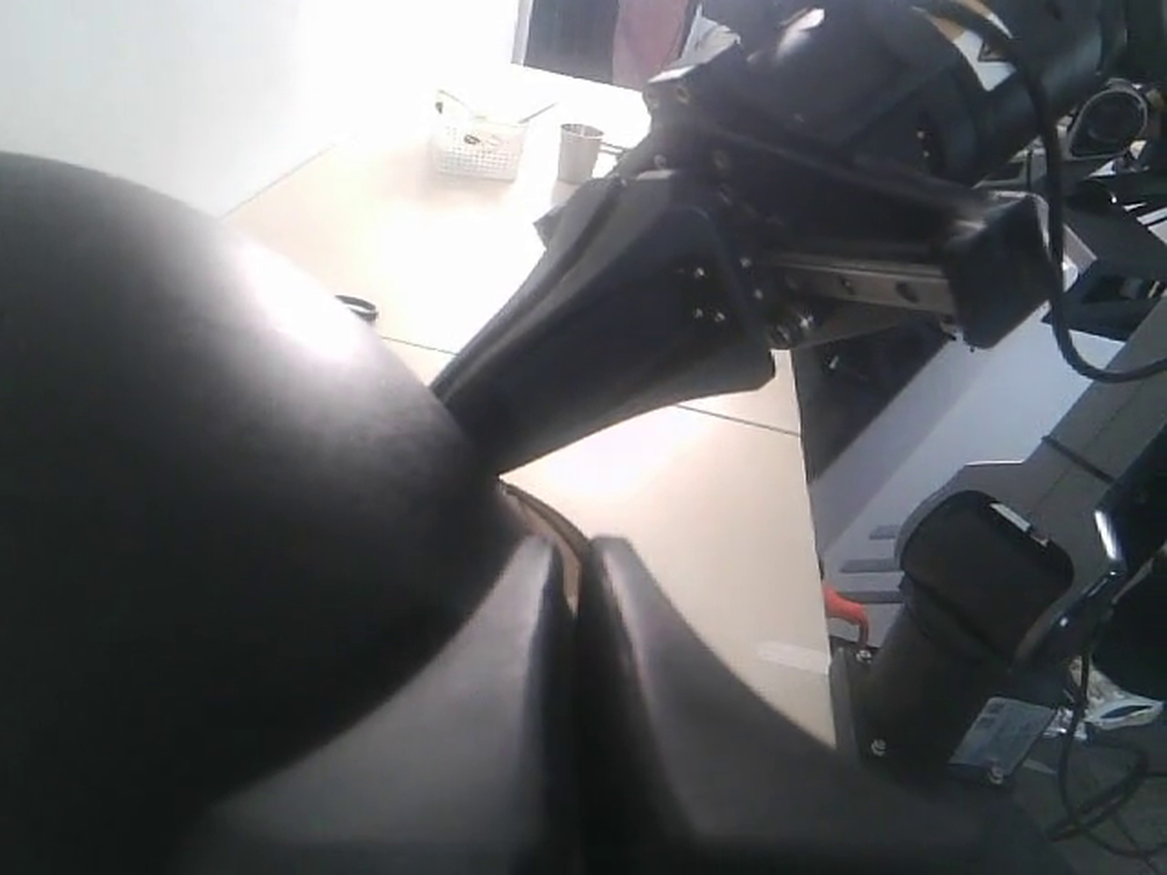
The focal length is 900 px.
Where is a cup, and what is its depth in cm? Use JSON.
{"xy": [580, 141], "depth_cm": 122.4}
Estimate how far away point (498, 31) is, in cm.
192.6
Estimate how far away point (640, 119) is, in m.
1.583
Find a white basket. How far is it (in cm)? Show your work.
Position in the image: (467, 146)
Edges: (431, 141), (523, 154)
Apparent size = √((523 - 431)² + (154 - 141)²) = 93 px
True size ≈ 12.2 cm
Depth = focal length × true size / apparent size = 900 × 12.2 / 93 = 118.1 cm
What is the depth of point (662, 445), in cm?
73.1
